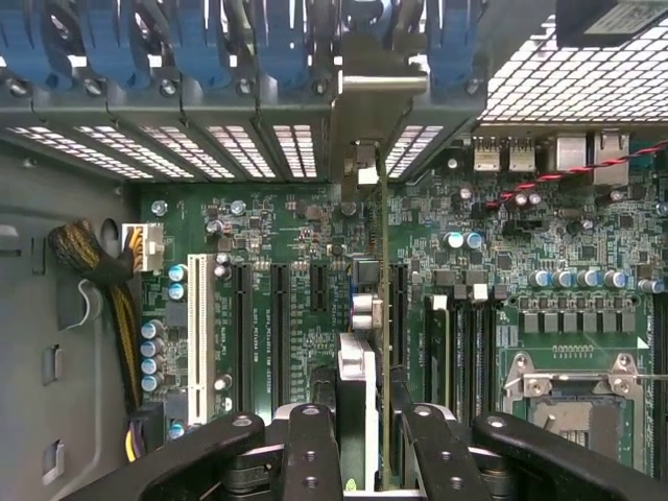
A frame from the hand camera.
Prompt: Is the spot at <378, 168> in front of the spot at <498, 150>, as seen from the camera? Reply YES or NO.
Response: YES.

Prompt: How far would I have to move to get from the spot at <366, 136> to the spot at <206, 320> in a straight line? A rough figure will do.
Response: 13 cm.

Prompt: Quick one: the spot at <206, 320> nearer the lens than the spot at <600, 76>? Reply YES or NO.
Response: NO.

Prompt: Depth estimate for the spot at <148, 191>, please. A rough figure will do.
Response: 22 cm.

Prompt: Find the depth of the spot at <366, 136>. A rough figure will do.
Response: 13 cm.

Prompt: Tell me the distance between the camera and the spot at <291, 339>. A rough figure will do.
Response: 22 cm.

